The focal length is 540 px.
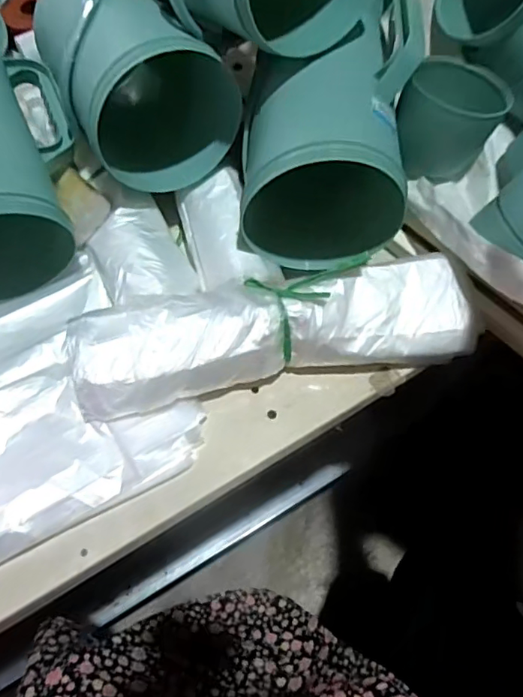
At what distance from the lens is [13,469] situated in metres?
0.497

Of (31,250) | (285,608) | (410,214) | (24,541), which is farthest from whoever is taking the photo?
(285,608)

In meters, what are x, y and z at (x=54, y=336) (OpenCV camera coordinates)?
(-0.222, -0.013, 0.558)

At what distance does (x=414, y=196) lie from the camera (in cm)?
60.6

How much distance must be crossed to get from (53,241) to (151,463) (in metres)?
0.246

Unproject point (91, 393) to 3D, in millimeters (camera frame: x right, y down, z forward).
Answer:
(-164, 43, 504)

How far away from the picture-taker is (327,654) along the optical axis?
2.036ft

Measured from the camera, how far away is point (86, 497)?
1.617 ft

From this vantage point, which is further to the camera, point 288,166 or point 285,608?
point 285,608

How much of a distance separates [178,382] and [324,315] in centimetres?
15.6

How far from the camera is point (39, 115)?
67.5cm

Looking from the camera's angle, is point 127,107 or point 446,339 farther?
point 127,107

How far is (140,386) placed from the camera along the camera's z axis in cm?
50.6

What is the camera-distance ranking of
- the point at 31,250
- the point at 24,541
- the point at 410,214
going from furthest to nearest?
1. the point at 410,214
2. the point at 31,250
3. the point at 24,541

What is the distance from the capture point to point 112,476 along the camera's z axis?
50.2 centimetres

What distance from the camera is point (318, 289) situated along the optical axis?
534mm

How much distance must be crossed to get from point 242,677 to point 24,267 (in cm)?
51.3

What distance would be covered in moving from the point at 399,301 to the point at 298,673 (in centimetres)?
43.6

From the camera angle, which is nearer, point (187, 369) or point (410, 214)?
point (187, 369)

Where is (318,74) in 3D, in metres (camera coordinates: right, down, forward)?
(0.054, -0.267, 0.538)

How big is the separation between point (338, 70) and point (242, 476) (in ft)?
1.339

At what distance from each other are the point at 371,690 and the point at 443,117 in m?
0.573

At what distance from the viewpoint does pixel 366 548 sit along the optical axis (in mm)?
1079
